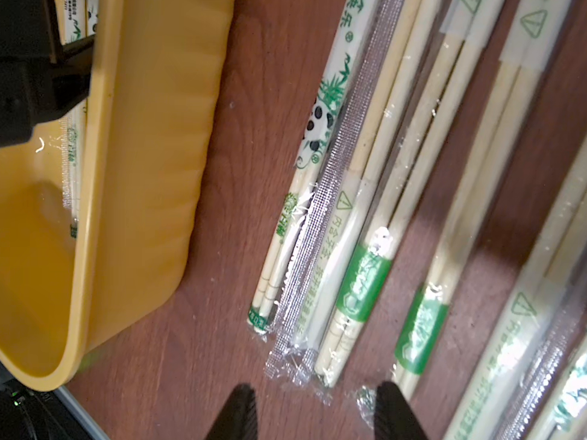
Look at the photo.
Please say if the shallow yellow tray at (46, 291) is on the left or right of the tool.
left
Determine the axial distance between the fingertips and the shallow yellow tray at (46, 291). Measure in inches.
roughly 4 inches
